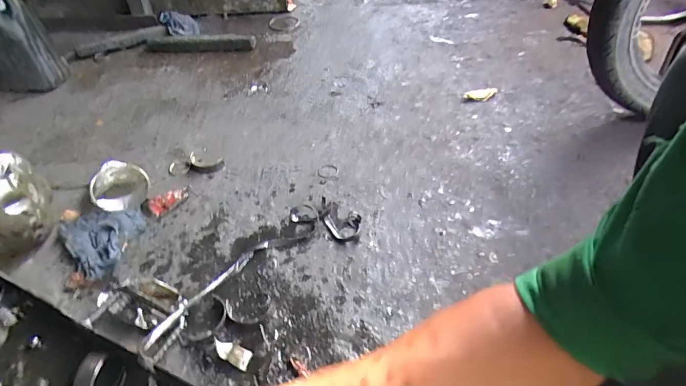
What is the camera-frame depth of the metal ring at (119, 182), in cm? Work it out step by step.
Opposite edges: (88, 185), (149, 185)
Real size parallel to the image plane ≈ 11.6 cm
Size in the image = 149 − 88 = 61 px
Focal length ≈ 410 px
Depth = focal length × real size / size in the image = 410 × 11.6 / 61 = 78.0 cm
